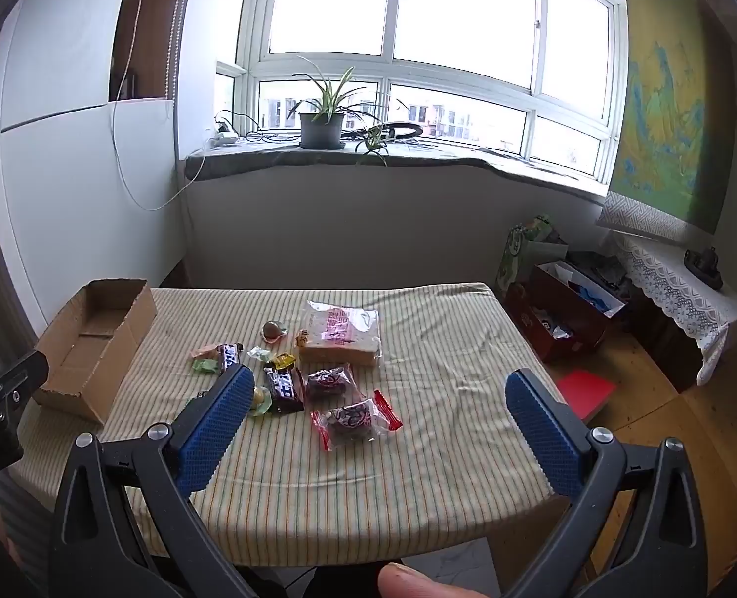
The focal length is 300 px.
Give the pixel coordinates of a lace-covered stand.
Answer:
[681,296]

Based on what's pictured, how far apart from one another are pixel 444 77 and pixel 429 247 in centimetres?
102.6

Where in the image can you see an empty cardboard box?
(97, 340)

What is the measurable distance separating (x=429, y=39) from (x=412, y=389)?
5.467 ft

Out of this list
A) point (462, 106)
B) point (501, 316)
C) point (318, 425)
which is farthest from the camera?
point (462, 106)

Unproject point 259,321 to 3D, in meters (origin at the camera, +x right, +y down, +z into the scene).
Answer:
(-0.170, 0.036, 0.454)

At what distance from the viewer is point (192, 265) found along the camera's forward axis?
3.018ft

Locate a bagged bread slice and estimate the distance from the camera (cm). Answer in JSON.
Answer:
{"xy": [342, 331], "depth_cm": 39.4}

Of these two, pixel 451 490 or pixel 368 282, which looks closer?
pixel 451 490

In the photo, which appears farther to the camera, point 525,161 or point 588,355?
point 525,161

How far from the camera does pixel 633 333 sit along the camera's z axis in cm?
85.4

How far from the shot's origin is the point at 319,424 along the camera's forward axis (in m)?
0.302

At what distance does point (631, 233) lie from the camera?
2.929 feet

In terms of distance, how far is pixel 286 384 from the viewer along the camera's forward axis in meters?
0.339

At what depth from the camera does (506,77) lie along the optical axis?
1.251m

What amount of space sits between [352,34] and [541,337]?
5.206 ft

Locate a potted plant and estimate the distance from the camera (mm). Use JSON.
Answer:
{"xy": [321, 123], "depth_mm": 775}

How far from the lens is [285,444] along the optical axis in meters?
0.289

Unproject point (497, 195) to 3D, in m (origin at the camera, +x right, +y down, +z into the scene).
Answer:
(0.411, -0.326, 0.867)

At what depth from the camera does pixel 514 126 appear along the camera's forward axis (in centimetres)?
141.2

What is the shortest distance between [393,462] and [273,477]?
0.122m
